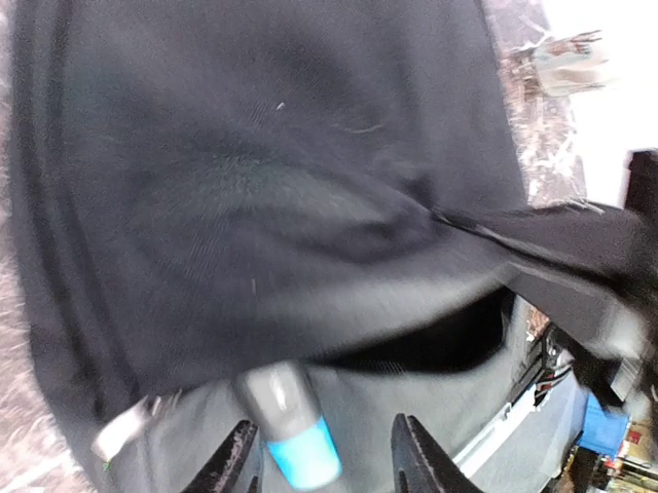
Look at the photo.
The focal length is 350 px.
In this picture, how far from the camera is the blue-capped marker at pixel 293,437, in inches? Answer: 5.2
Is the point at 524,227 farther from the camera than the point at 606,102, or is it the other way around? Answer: point at 606,102
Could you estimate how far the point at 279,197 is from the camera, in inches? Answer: 4.6
